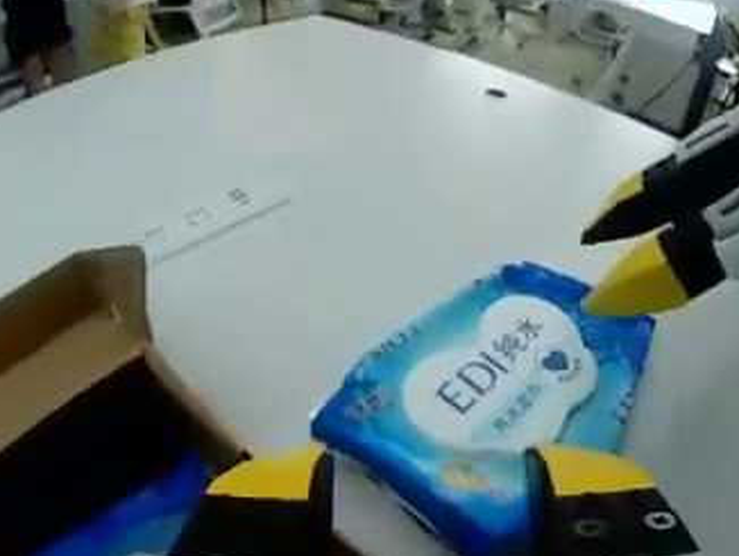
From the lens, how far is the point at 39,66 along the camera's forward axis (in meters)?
1.874

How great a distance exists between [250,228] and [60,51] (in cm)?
244.1

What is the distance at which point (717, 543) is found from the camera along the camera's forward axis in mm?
169

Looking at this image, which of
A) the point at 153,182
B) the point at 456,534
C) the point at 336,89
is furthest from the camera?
the point at 336,89

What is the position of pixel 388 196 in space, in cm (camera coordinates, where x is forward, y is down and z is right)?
(40.2, -6.9, 1.6)

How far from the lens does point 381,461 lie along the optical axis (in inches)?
7.28

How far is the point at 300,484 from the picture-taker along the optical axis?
9.3 centimetres

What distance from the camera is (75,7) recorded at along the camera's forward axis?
6.442 ft

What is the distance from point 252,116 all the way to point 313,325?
337mm

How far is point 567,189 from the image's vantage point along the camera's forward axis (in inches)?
16.24

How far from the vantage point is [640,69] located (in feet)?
5.758

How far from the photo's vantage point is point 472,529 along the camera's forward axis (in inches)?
6.10

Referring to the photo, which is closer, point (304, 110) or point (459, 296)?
point (459, 296)

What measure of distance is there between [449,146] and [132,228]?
316mm

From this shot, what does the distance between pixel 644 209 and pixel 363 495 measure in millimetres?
198

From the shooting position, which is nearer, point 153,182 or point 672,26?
point 153,182

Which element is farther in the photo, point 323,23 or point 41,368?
point 323,23

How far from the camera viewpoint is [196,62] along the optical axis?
713mm

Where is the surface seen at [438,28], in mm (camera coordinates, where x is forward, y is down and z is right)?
(3385, -1960, 504)

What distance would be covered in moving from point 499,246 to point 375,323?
121mm

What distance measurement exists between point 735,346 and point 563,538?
294 millimetres

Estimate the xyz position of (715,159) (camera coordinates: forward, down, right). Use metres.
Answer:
(0.176, -0.053, 0.160)

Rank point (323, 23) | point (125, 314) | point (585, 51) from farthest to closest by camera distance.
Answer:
point (585, 51)
point (323, 23)
point (125, 314)
